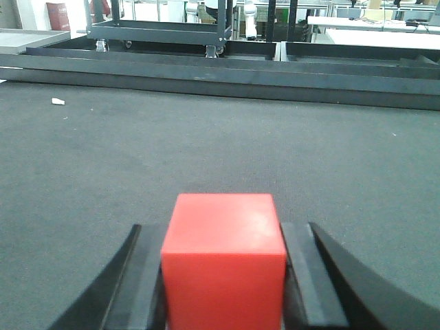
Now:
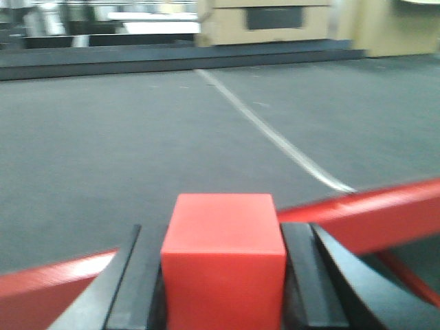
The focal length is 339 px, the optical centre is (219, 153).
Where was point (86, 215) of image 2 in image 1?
[74, 258]
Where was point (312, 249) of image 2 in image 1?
on the gripper
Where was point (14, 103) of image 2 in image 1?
[13, 110]
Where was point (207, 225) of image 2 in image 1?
moved
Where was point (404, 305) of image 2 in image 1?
on the gripper
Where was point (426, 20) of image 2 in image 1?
out of view
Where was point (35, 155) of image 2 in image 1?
[25, 173]
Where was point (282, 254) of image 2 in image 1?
on the gripper
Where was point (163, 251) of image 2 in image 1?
on the gripper
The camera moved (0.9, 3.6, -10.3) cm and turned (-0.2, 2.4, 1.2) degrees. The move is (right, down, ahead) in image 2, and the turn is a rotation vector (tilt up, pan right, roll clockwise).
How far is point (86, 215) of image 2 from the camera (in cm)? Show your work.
Same point in image 1: (74, 258)
Lens distortion: small
With the camera's turn undone = (74, 258) rotated by (0.2, -2.4, -1.2) degrees = (59, 262)
Disparity in y = 262 − 215 = 47 px
Pixels from centre = 262 − 153 = 109 px
Depth = (focal length × move down − pixels from centre × move ahead) ÷ disparity = (339 × 3.6 − 109 × (-10.3)) ÷ 47 = (1220.4 − (-1122.7)) ÷ 47 = 2343.1 ÷ 47 = 49.9 cm
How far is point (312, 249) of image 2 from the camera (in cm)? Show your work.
Same point in image 1: it moves with the camera, so can't triangulate
Depth ≈ 9.2 cm
